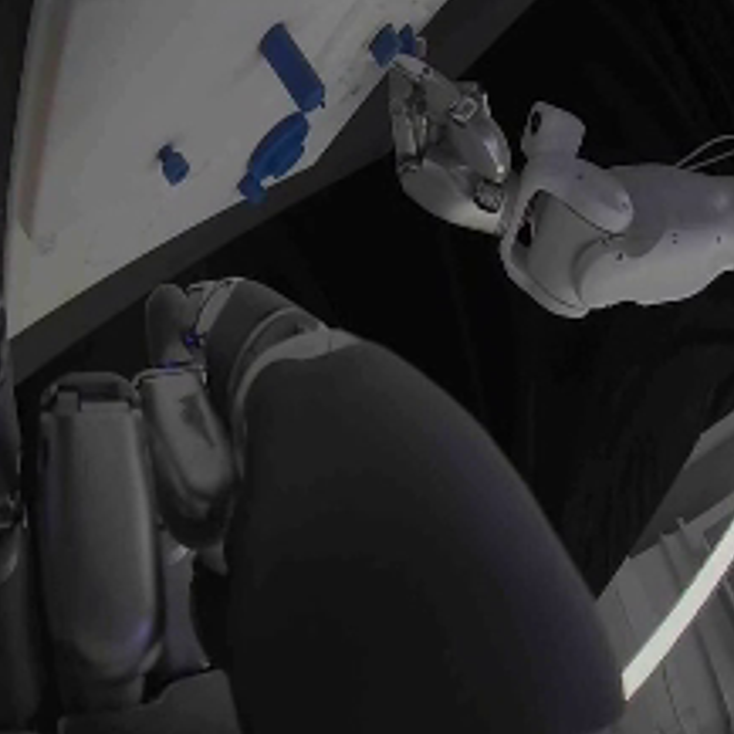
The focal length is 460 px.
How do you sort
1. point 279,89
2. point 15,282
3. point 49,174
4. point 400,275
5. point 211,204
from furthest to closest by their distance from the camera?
point 400,275 > point 211,204 > point 279,89 > point 15,282 > point 49,174

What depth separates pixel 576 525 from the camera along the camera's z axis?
117.9 centimetres

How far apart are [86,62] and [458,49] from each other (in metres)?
0.58

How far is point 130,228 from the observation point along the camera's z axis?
10.74 inches

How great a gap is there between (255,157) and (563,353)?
2.854 feet

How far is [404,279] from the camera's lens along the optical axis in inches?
37.55

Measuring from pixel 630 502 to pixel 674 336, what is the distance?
15.41 inches

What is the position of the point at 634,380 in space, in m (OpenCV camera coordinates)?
(0.690, 0.022, 1.087)

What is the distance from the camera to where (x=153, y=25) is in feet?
0.44

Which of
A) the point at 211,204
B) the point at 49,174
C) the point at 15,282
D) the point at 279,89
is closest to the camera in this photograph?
the point at 49,174

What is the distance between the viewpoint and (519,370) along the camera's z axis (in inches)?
40.09

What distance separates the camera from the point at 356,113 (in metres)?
0.50

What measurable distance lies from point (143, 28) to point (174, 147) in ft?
0.28

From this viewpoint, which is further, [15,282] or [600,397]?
[600,397]

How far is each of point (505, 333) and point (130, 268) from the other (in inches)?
32.32

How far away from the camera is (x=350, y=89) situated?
15.59 inches

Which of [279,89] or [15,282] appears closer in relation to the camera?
[15,282]

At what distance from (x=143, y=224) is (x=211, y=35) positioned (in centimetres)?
15.7

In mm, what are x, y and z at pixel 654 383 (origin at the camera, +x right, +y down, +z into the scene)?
(767, 29, 1105)

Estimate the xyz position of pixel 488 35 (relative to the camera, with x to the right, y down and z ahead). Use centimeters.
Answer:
(20.1, -41.0, 64.2)

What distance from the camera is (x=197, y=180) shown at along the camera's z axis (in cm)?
30.2

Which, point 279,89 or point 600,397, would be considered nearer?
point 279,89

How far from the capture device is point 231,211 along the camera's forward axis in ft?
1.45
